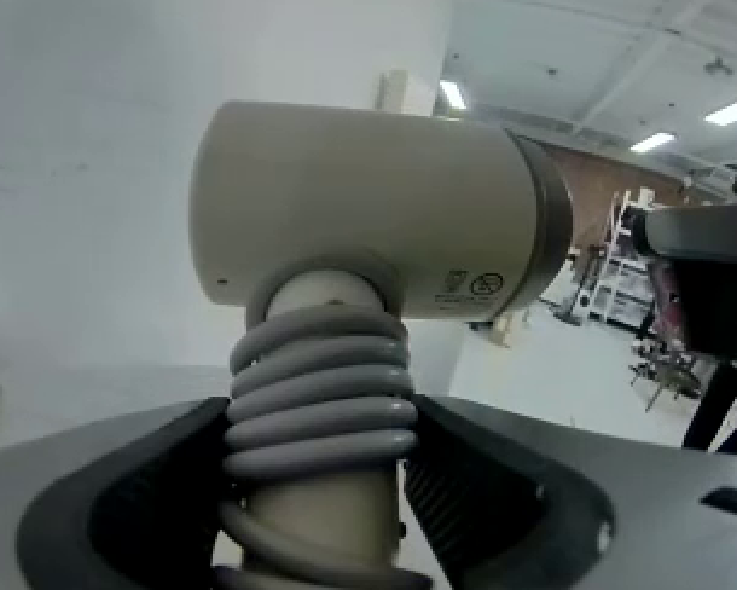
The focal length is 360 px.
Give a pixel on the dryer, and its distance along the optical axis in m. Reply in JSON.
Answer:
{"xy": [373, 211], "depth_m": 0.095}

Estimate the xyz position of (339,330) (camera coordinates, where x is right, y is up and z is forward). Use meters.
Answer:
(-0.007, -0.008, 0.087)

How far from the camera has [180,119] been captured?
1.373 feet

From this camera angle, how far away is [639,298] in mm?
5018

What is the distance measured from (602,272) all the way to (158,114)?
6.111 meters

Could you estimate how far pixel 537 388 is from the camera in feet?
9.935

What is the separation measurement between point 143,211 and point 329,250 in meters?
0.452

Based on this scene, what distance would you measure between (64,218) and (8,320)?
135 mm

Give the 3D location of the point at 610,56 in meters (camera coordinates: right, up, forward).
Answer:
(2.408, 2.131, 2.759)

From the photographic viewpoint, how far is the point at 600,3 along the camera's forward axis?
1.955 metres

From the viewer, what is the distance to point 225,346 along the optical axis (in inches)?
29.74

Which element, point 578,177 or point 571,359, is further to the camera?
point 578,177

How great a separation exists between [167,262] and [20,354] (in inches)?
9.72

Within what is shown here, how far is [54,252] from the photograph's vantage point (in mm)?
327

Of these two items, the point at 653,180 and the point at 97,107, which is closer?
the point at 97,107

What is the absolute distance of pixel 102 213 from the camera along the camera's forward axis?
0.370m

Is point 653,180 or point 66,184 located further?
point 653,180

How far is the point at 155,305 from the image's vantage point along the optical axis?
518 millimetres
